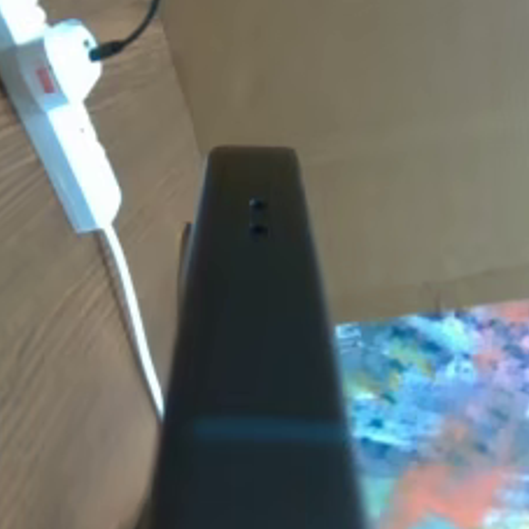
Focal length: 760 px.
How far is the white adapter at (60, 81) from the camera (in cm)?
53.9
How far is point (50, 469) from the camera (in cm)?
53.2
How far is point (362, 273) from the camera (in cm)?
92.8
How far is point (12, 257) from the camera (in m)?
0.522
